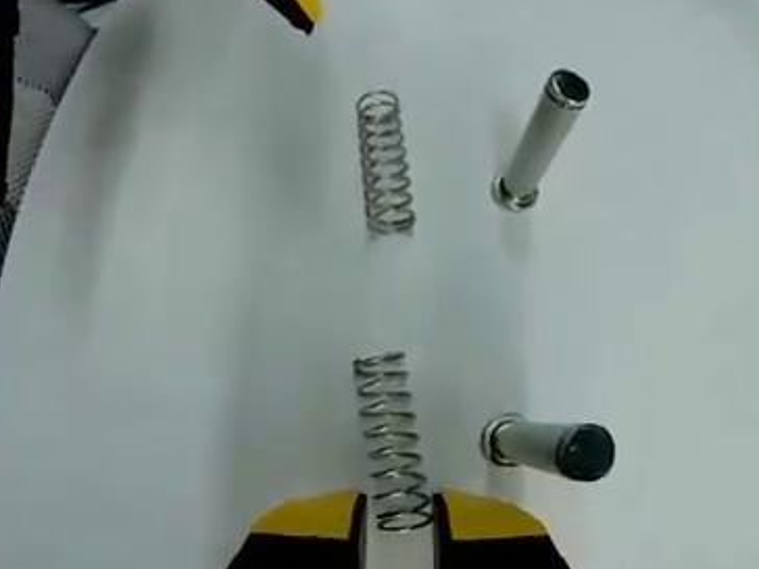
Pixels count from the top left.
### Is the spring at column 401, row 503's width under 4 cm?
Yes

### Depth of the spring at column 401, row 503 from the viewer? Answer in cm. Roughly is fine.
12 cm

